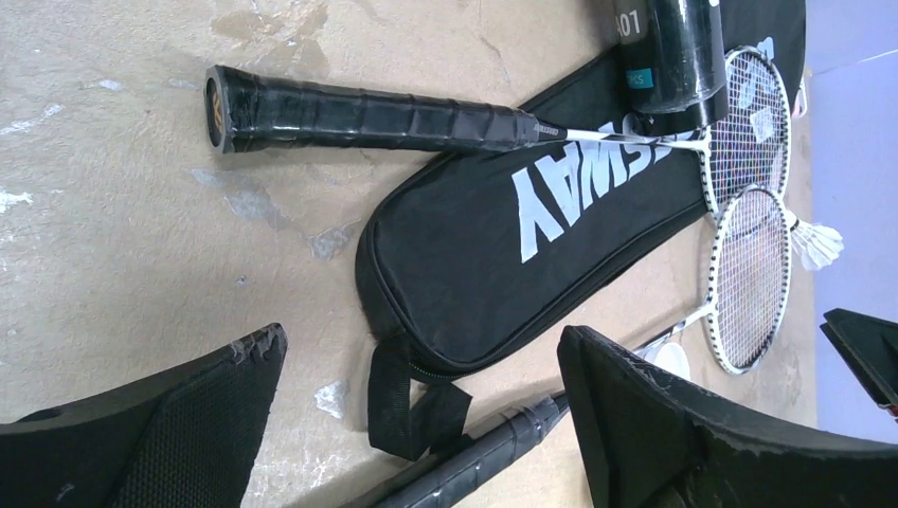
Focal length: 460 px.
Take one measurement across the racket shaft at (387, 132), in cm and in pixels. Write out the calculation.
Actual span ≈ 14.4 cm
Edges: (206, 107), (509, 150)
Apparent span = √((509 - 206)² + (150 - 107)²) = 306 px
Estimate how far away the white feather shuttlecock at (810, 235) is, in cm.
55.2
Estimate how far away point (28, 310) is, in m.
0.142
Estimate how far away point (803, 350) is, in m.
0.642
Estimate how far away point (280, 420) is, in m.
0.187
